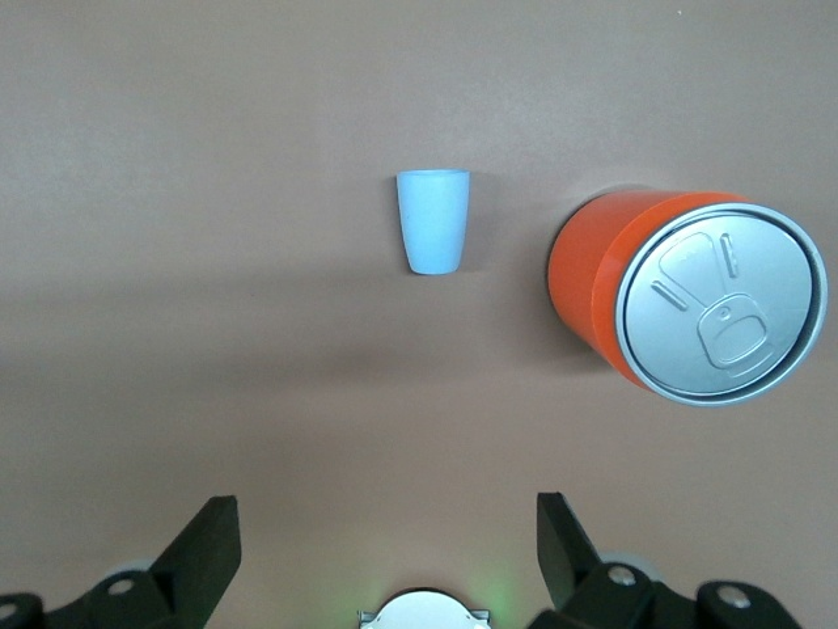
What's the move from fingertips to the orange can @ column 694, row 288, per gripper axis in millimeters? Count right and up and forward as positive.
(223, 54, 231)
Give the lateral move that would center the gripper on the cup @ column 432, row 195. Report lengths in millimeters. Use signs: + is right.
24
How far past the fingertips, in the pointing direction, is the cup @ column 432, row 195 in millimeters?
342
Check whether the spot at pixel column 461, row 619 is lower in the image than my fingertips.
yes
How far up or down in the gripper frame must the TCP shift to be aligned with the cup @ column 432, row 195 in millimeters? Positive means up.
137
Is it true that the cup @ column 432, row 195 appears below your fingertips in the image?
no
